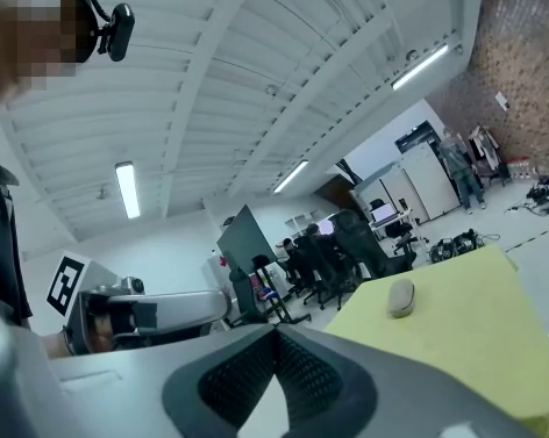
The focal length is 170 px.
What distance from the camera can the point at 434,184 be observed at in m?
3.344

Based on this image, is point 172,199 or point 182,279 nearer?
point 182,279

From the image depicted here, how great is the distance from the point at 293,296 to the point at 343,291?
5.177ft

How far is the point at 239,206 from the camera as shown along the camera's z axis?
13.662 feet

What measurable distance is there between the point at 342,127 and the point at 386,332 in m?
4.061

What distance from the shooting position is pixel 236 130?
248.7 centimetres

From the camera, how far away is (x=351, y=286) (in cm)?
240.7

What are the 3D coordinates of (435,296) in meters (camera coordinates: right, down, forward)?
(0.462, 0.211, 0.359)

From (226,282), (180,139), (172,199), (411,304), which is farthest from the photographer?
(172,199)

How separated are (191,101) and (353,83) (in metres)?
2.533

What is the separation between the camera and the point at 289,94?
222.6 centimetres

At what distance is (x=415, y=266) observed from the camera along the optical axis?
1.926m

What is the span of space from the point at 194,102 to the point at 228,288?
2.417 metres

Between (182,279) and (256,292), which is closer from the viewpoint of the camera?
(256,292)

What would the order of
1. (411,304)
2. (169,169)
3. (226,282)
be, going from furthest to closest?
(226,282) > (169,169) > (411,304)

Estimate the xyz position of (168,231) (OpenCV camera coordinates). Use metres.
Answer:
(-2.109, 0.218, 3.173)

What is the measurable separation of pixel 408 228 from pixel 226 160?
3.447 m

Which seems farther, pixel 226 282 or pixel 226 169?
pixel 226 169

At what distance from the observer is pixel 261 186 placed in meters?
4.471

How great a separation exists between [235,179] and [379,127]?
3.342 m

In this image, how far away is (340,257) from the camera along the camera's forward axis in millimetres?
2288

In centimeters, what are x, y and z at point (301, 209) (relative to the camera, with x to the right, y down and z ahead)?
(79.8, -27.9, 509.1)

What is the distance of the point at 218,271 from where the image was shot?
9.089 feet
